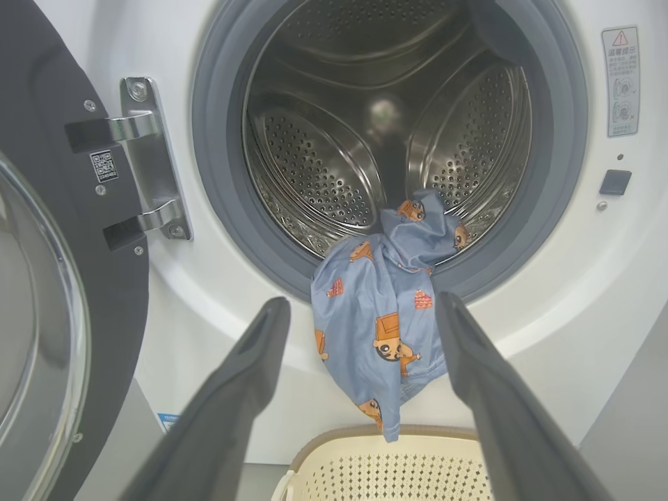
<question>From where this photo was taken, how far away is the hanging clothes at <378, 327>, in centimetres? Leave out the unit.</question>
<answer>35.0</answer>
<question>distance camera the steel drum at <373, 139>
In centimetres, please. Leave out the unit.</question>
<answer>63.6</answer>
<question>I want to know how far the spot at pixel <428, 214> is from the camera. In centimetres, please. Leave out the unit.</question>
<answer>44.4</answer>
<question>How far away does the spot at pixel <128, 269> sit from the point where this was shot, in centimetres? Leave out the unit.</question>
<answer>29.2</answer>
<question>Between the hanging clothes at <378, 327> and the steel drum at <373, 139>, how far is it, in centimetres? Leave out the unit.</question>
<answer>40.5</answer>
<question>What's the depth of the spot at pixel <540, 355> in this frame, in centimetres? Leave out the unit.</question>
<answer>35.2</answer>
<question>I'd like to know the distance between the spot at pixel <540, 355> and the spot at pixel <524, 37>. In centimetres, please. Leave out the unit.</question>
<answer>31.2</answer>
